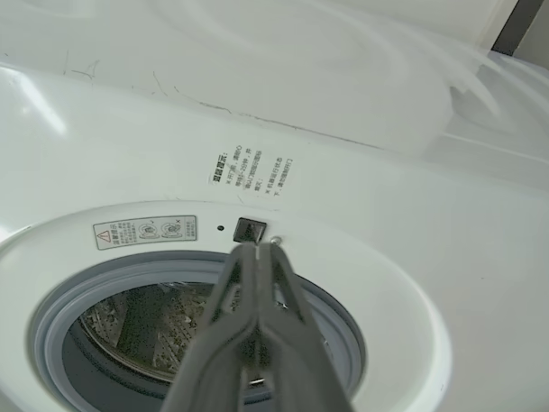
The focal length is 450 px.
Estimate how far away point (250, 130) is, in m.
0.271
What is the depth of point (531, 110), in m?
0.483
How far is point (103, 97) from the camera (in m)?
0.259
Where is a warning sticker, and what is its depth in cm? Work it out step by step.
Pixel: (160, 228)
Opposite edges: (93, 236), (196, 226)
Size in pixels = √((196 - 93)² + (236 - 226)²) = 103 px
Physical size ≈ 8.1 cm
Distance from the camera = focal length · physical size / size in pixels = 450 · 8.1 / 103 = 35.4 cm
